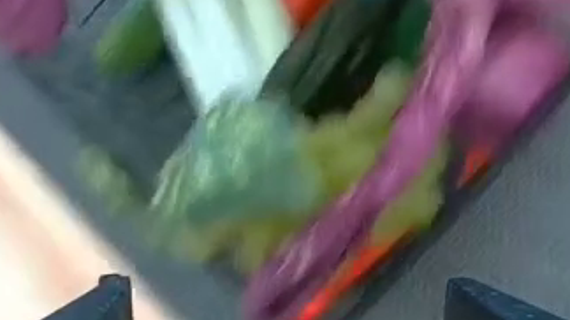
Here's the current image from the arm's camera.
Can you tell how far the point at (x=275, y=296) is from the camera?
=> Estimated at 0.180 meters.
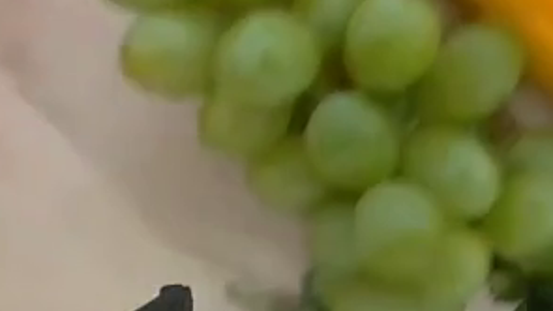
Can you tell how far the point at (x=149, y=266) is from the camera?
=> Estimated at 0.170 meters.
